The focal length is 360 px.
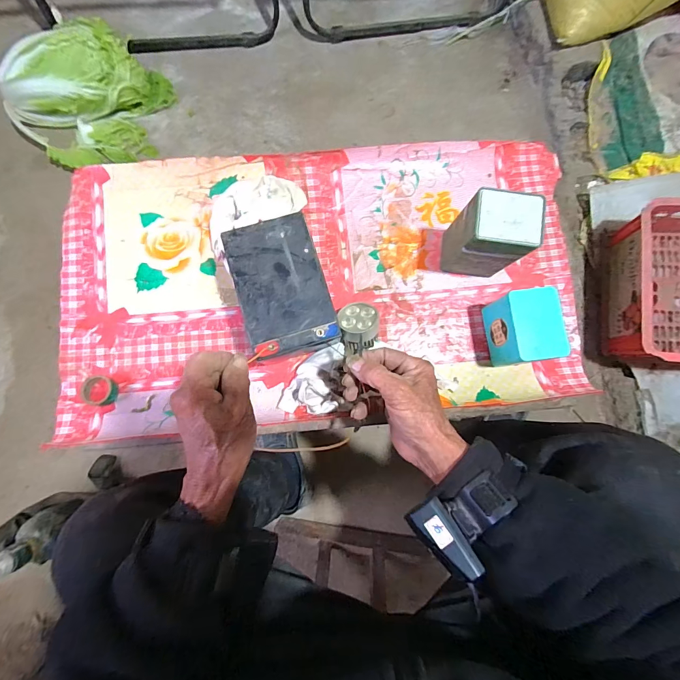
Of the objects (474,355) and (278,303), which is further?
(474,355)

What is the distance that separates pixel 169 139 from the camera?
84.4 centimetres

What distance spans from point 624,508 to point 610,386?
61.8 centimetres

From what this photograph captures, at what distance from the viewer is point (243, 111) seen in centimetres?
85.9

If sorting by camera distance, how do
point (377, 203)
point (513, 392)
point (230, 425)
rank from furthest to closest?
point (377, 203), point (513, 392), point (230, 425)

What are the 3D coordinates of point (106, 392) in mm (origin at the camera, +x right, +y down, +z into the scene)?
(-296, 67, 459)

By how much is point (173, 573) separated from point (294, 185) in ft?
1.497

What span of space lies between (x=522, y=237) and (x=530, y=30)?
852 mm

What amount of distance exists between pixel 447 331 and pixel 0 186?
987 millimetres

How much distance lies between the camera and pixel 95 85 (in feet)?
2.504

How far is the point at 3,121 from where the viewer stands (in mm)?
798

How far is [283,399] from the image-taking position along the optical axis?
458 millimetres

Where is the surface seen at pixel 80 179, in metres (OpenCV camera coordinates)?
(-0.358, -0.221, 0.500)

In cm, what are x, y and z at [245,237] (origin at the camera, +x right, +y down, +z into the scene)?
(-10.4, -11.4, 40.1)

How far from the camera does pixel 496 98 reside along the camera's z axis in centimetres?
89.5

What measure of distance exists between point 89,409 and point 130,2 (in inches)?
40.22

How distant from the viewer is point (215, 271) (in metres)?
0.496

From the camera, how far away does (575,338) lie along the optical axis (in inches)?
19.00

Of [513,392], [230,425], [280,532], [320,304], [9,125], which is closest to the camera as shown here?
[230,425]

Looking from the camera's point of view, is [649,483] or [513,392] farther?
[513,392]

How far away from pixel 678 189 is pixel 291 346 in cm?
101.5

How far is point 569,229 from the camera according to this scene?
845mm

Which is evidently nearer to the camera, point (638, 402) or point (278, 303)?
point (278, 303)
